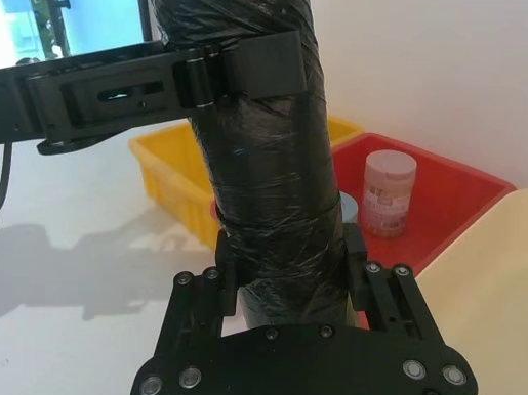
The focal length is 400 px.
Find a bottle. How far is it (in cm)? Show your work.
Location: (390, 176)
Endpoints: (382, 235), (393, 151)
Size in the image = sqrt((393 - 382)^2 + (235 - 151)^2) = 85 px
Physical size: about 8.6 cm
Depth = focal length * physical size / size in the image = 400 * 8.6 / 85 = 40.5 cm
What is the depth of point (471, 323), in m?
0.325
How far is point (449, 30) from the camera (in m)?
0.441
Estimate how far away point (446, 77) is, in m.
0.460
